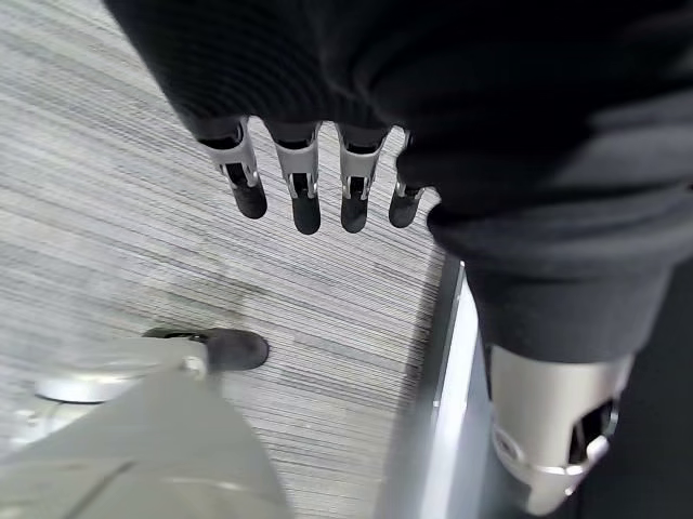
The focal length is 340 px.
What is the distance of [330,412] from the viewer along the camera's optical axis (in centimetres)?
55.5

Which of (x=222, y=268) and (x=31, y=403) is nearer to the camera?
(x=31, y=403)

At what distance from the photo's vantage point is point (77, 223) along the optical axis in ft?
1.502

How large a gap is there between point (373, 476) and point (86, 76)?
29.10 inches

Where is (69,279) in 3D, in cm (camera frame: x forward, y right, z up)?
(45.4, -37.9, -0.1)

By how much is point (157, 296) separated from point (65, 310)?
110 mm

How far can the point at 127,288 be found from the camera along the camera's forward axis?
1.549 ft

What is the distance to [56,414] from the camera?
0.190m

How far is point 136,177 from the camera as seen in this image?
0.481 metres

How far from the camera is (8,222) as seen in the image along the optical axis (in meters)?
0.435

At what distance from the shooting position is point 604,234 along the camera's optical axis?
0.048 m

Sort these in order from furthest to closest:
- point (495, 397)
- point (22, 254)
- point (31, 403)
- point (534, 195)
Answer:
point (22, 254)
point (31, 403)
point (495, 397)
point (534, 195)

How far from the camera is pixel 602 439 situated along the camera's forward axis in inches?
2.70

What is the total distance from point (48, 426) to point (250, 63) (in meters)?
0.228

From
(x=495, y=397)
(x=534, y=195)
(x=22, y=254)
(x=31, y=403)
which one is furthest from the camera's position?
(x=22, y=254)

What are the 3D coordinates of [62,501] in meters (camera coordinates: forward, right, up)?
(0.077, -0.067, -0.051)

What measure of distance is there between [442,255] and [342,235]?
20.1 centimetres

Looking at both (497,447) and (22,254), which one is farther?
(22,254)

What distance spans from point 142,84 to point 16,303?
34.2 cm

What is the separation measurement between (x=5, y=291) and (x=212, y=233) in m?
0.261

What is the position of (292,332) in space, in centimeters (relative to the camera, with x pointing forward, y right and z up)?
(54.3, -9.8, -8.6)

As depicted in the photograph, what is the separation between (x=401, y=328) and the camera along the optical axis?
1.987 feet

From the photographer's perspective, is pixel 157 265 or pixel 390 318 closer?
pixel 157 265
